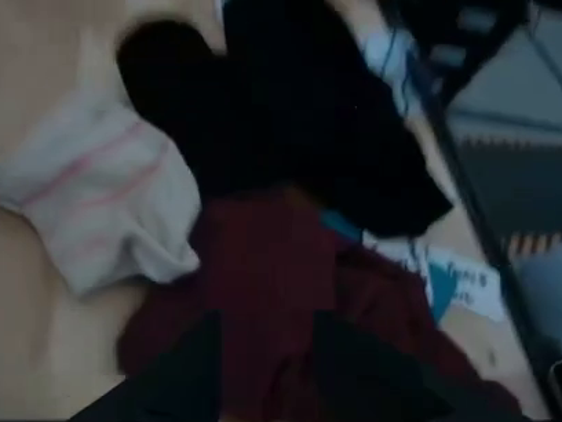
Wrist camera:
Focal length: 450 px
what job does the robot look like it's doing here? It looks like it's handling or sorting a pile of cloth items on a table.
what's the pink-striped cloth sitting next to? It's next to the black and maroon cloths, on their left.
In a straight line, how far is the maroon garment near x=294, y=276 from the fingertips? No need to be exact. 3 in
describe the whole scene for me Dark, blurry view of several crumpled cloth items on a light wood-toned surface, with dark gripper fingers at the bottom edge. There's a black cloth, a maroon one and a whitish one with pink stripes. A white label with handwriting pokes out on the right, near a dark frame or edge.
